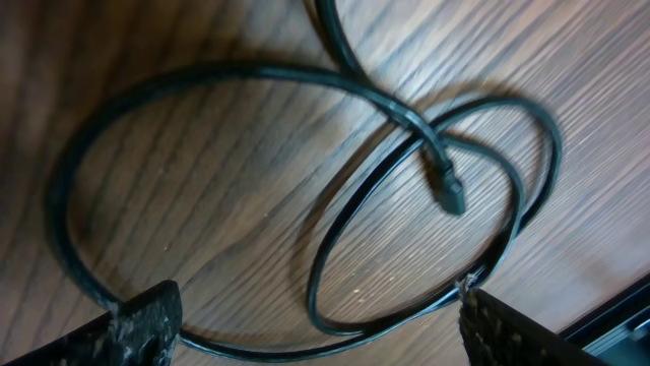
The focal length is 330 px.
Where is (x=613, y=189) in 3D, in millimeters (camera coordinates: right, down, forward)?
(166, 4, 188)

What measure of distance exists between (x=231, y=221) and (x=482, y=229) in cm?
12.7

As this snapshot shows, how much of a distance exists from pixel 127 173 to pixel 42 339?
0.084 metres

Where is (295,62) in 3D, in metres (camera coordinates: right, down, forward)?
(-0.008, -0.033, 0.090)

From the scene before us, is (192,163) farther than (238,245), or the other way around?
(238,245)

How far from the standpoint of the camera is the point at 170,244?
0.115 m

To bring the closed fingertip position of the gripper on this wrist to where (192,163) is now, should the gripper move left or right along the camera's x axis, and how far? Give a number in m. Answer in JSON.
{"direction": "left", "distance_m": 0.039}

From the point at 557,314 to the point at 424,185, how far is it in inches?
10.21

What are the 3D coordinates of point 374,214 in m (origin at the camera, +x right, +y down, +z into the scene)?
(0.020, 0.013, 0.137)

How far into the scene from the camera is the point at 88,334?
0.062 metres

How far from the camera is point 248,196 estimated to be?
0.113m

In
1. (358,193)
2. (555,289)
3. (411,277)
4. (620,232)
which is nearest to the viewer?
(358,193)

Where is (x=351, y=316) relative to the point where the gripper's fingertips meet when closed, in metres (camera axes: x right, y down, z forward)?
(0.015, 0.040, 0.088)

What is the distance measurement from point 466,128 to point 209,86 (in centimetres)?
9.2

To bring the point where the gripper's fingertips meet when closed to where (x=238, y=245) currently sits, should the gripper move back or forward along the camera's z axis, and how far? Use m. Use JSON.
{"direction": "forward", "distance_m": 0.030}

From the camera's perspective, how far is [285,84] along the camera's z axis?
9.3cm

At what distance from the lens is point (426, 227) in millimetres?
154

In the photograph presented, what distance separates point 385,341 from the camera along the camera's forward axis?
216mm

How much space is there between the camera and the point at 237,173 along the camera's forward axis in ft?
0.348

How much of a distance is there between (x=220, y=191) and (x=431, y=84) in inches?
3.04

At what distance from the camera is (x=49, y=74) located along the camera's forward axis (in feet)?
0.246

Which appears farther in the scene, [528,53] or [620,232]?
[620,232]

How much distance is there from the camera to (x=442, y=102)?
0.372ft

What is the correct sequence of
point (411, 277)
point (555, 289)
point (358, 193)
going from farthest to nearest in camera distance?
point (555, 289), point (411, 277), point (358, 193)

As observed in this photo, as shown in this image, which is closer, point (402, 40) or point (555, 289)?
point (402, 40)

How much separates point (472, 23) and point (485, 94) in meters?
0.027

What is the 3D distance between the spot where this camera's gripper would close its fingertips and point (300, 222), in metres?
0.038
